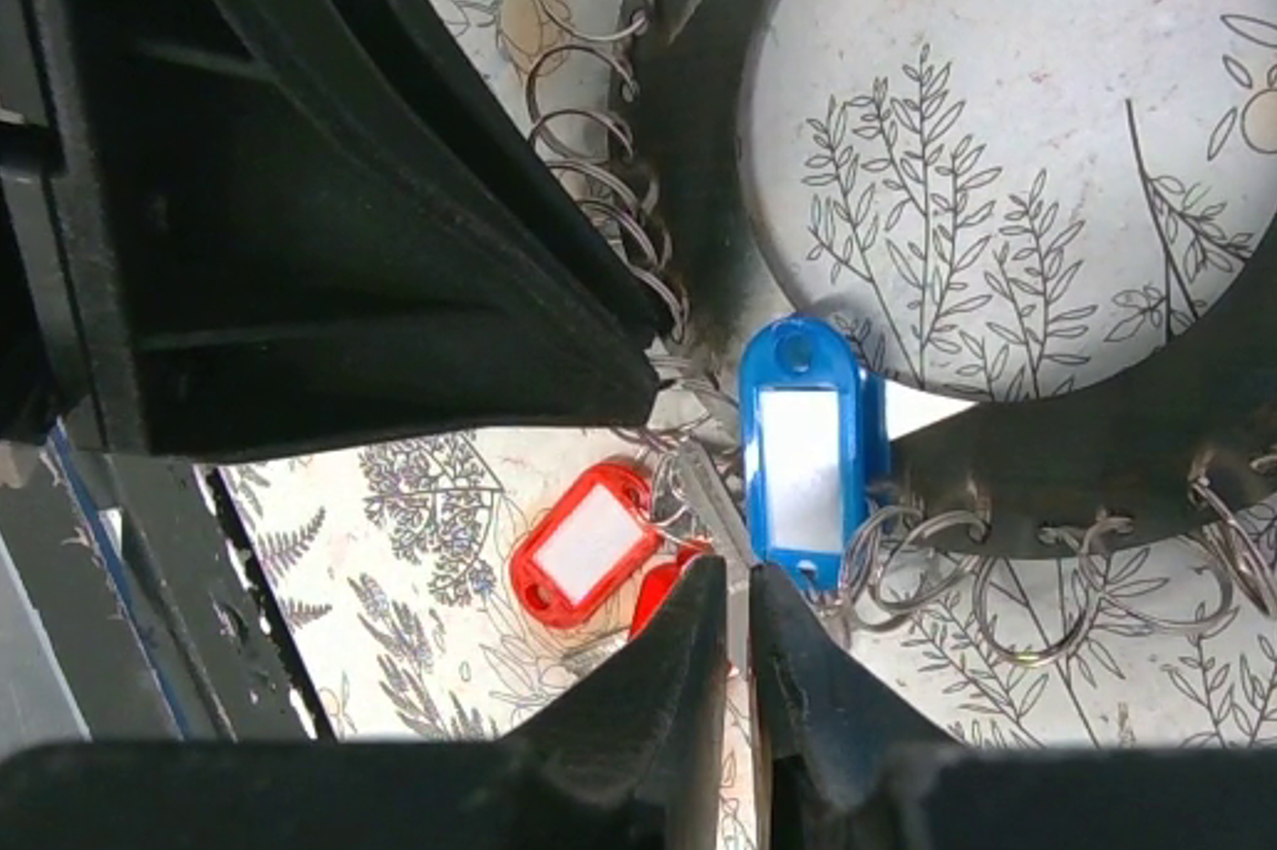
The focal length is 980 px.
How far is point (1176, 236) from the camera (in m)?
0.143
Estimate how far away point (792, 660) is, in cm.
10.0
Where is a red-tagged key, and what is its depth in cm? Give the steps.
Position in the image: (596, 536)
Edge pixels: (553, 512), (623, 582)
Span in pixels = √((623 − 553)² + (582 − 512)²) = 99 px
Physical span ≈ 2.2 cm
Depth = focal length × physical span ÷ span in pixels = 980 × 2.2 ÷ 99 = 21.8 cm
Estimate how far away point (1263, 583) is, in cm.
14.8
